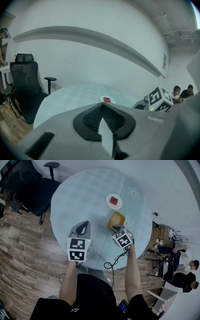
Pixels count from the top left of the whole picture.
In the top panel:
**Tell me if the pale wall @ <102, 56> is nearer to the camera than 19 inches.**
No

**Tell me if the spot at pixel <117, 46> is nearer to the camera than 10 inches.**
No

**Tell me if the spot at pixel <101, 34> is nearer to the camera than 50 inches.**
Yes

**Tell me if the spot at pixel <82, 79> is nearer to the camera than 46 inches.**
Yes

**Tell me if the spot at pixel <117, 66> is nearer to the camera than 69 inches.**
Yes

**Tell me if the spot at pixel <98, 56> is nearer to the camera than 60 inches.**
Yes

